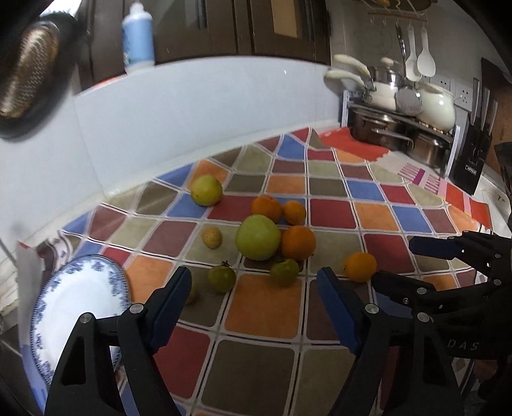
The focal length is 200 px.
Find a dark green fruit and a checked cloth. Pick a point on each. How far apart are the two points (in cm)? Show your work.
Dark green fruit: at (220, 278), depth ≈ 18.2 cm
Checked cloth: at (262, 307), depth ≈ 17.6 cm
Offset across the image ≈ 4.8 cm
Depth offset = 18.2 - 17.6 = 0.6 cm
Distance = sqrt(offset across the image^2 + depth offset^2) = sqrt(4.8^2 + 0.6^2) = 4.8 cm
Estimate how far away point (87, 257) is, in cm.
21.6
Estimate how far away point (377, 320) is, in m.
0.061
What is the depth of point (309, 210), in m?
0.285
